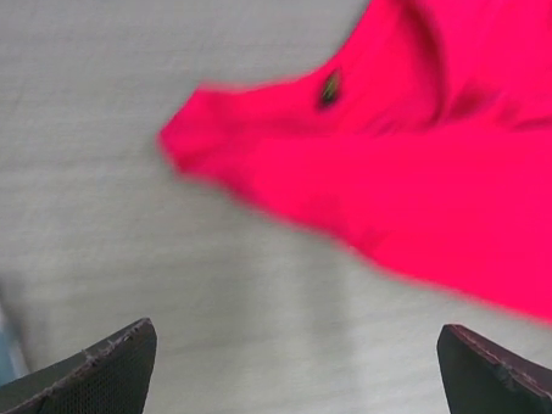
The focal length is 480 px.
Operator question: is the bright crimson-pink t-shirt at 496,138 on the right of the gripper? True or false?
True.

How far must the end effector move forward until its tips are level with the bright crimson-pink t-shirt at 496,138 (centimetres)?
17.1 cm.

